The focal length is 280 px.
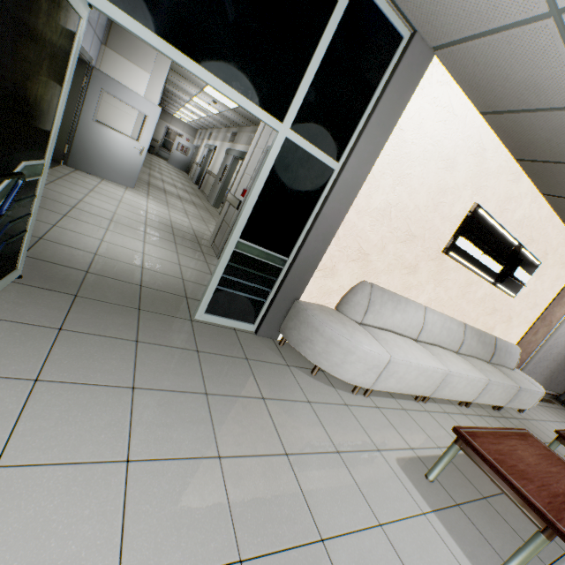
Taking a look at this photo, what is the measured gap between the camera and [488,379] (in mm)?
4270

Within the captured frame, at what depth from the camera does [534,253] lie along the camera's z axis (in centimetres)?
486

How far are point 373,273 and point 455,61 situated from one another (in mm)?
2202

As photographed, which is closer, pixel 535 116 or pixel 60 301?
pixel 60 301

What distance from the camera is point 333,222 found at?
3014 millimetres

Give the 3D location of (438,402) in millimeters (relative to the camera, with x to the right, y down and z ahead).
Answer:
(2269, 1742, 4113)

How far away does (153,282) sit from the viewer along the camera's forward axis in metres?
3.27

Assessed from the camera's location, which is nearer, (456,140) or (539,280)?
(456,140)

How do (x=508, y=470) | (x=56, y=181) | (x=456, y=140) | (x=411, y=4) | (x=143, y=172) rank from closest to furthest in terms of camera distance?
(x=508, y=470) < (x=411, y=4) < (x=456, y=140) < (x=56, y=181) < (x=143, y=172)

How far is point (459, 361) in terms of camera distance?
411 centimetres

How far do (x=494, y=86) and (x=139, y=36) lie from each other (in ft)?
9.98

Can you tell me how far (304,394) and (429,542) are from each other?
1.30 metres

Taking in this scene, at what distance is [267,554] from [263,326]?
2.08m

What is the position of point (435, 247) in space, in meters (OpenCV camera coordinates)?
(2.08, -0.47, 3.84)

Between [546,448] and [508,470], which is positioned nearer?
[508,470]

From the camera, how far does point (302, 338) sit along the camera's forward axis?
9.97ft

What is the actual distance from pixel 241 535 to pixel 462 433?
1.86m

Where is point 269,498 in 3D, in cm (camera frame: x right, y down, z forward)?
(-7, 123, 160)

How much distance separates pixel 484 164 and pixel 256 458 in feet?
13.4

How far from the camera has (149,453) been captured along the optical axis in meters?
1.51

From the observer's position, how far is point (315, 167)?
2779 millimetres

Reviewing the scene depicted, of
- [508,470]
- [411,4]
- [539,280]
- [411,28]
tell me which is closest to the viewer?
[508,470]

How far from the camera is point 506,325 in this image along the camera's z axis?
18.5ft
